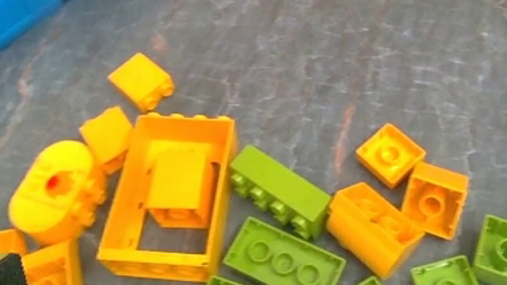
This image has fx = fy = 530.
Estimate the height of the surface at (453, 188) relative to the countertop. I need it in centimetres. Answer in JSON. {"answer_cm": 2.8}
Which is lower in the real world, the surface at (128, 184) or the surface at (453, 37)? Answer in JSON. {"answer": "surface at (453, 37)"}
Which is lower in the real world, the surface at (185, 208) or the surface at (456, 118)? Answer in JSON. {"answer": "surface at (456, 118)"}
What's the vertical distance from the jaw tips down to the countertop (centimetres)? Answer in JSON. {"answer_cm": 22.0}
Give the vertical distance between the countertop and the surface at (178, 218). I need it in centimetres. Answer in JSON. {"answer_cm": 1.8}
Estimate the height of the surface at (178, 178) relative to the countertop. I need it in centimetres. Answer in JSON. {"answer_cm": 3.2}
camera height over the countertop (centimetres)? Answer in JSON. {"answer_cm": 31.5}
